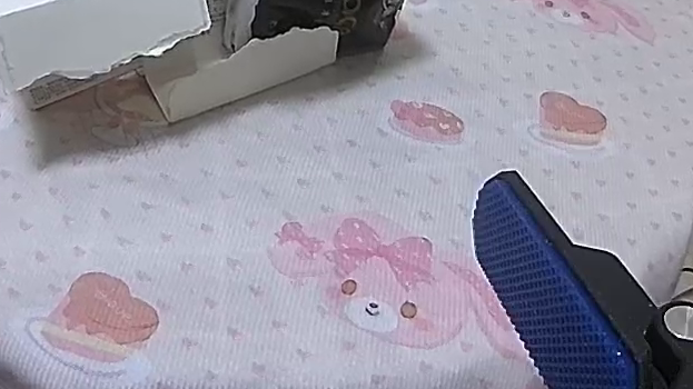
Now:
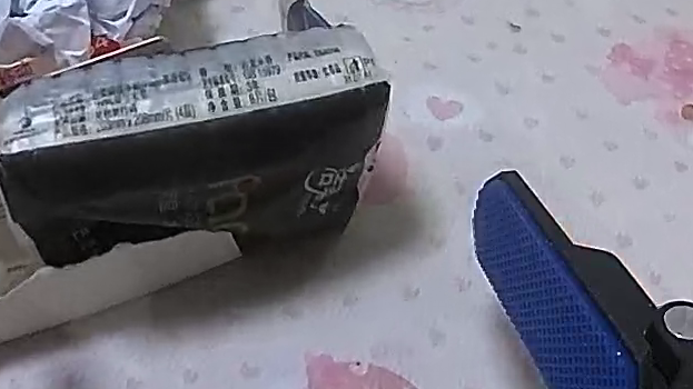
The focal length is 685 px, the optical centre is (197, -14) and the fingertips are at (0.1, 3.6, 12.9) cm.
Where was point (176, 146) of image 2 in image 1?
out of view
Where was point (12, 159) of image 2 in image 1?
out of view
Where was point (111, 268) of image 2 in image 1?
[273, 56]
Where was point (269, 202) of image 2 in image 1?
[369, 6]
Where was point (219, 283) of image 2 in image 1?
[318, 79]
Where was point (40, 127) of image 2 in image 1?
out of view
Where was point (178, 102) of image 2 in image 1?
out of view
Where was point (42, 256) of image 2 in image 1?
[253, 33]
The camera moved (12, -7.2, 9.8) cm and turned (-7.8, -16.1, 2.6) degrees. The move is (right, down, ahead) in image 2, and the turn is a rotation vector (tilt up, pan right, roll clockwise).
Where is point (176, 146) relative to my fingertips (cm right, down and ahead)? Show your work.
Match in image 1: out of view, so can't triangulate
Depth ≈ 11.6 cm
Right of the camera = (x − centre x) × depth / focal length = (176 − 197) × 11.6 / 685 = -0.4 cm
Down from the camera = (y − centre y) × depth / focal length = (146 − (-14)) × 11.6 / 685 = 2.7 cm
Offset = (right, down, depth) − fingertips = (-0.4, 2.7, 11.6) − (0.1, 3.6, 12.9) = (-0.5, -0.9, -1.3) cm
Between the fingers? maybe
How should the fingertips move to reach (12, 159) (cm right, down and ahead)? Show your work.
Match in image 1: out of view, so can't triangulate
Depth ≈ 11.3 cm
Right of the camera ≈ -3.2 cm
Down from the camera ≈ 3.0 cm
Offset = (right, down, depth) − fingertips = (-3.2, 3.0, 11.3) − (0.1, 3.6, 12.9) = (-3.3, -0.6, -1.6) cm
Between the fingers? maybe
